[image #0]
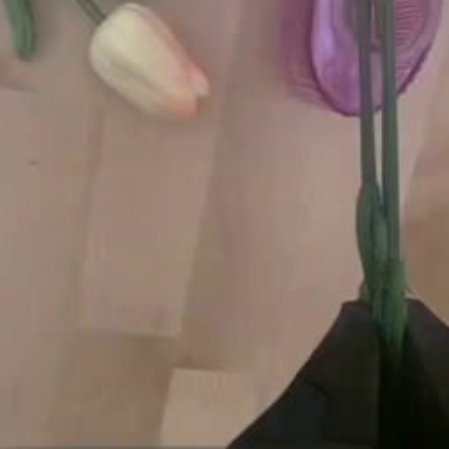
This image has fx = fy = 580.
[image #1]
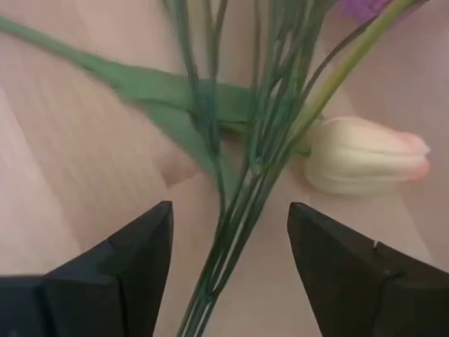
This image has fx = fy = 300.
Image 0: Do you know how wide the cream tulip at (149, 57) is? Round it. 3 centimetres
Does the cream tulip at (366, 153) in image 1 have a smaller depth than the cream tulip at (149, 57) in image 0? Yes
